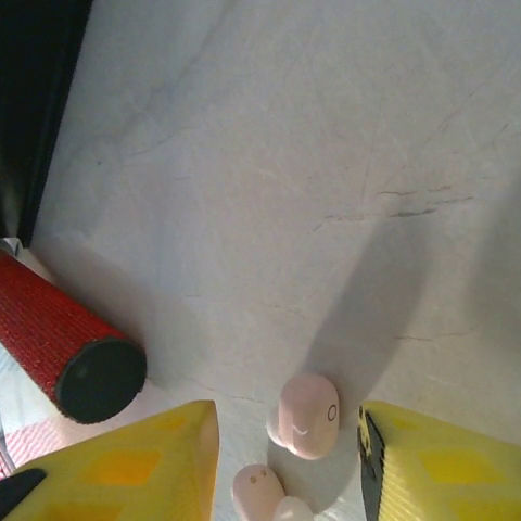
If the red cylinder were picked up and set down at the pink earbud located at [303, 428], it would have traveled across the image to the right.
Pushing the red cylinder to the pink earbud moves it, in depth from the camera, closer
